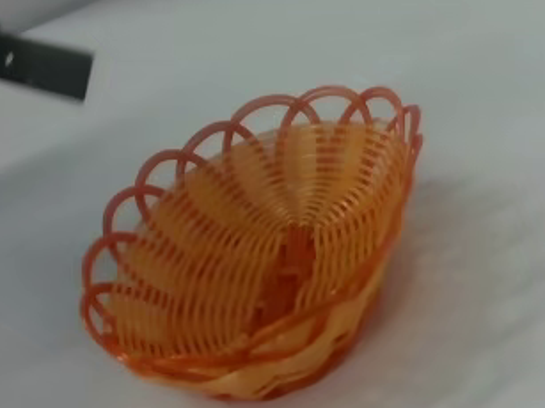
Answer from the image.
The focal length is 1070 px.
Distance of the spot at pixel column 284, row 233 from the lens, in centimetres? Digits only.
41.6

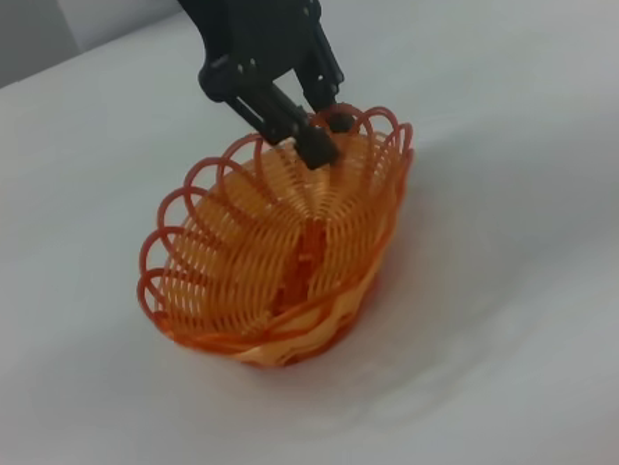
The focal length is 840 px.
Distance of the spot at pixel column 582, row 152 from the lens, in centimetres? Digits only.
43.1

